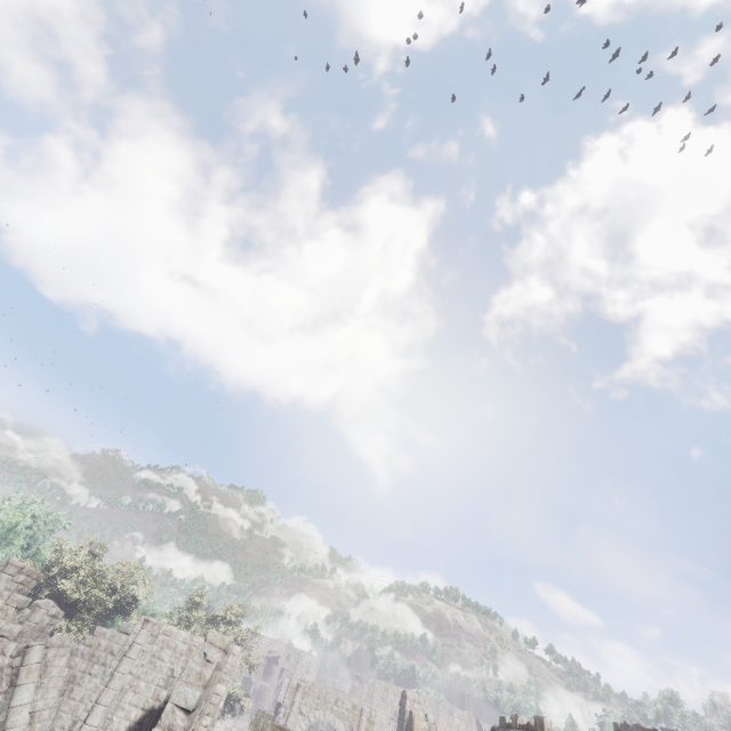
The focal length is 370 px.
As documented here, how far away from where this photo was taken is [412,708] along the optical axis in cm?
2388

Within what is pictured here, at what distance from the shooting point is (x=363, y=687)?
55.1 m

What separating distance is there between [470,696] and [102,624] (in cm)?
8594

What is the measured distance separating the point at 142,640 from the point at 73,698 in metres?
3.28

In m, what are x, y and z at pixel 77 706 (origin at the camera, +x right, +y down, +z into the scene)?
(-13.89, 16.43, 17.61)

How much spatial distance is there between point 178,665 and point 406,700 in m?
14.8

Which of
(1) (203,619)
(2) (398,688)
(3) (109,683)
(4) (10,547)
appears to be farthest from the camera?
(2) (398,688)

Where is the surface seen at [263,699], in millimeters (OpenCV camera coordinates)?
(-16930, 55329, 60531)

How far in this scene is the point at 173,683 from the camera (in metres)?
18.9

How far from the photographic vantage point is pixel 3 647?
14.9 meters

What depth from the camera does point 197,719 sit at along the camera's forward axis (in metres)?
11.9

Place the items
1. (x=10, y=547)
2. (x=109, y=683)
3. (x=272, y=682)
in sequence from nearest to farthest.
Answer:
(x=109, y=683), (x=10, y=547), (x=272, y=682)

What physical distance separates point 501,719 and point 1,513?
3671 centimetres

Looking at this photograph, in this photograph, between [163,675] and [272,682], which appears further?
[272,682]

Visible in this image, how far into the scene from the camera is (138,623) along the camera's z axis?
19.9 meters

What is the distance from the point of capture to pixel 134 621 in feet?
90.0

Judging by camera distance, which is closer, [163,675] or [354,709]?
[163,675]

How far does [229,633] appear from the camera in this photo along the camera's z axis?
84.2ft

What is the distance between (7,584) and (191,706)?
40.1 ft

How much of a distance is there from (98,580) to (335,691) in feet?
69.3

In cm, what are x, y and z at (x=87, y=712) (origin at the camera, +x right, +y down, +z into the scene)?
(-1327, 1654, 1744)

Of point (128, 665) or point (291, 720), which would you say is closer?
point (128, 665)

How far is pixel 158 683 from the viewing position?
1877 centimetres
